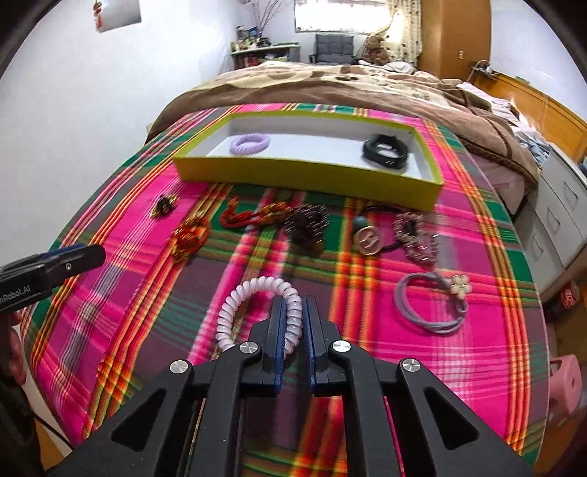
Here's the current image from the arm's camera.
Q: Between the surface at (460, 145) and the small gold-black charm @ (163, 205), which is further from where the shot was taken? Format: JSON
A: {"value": "surface at (460, 145)"}
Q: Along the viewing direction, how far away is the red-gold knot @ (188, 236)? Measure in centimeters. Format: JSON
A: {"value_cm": 16.8}
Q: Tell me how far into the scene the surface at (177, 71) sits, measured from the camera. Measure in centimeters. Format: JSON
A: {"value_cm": 130.0}
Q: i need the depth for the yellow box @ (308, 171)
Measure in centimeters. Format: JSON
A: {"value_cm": 18.8}
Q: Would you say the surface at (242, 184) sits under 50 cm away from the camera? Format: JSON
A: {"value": true}
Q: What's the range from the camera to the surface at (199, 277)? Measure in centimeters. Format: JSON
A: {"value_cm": 15.4}
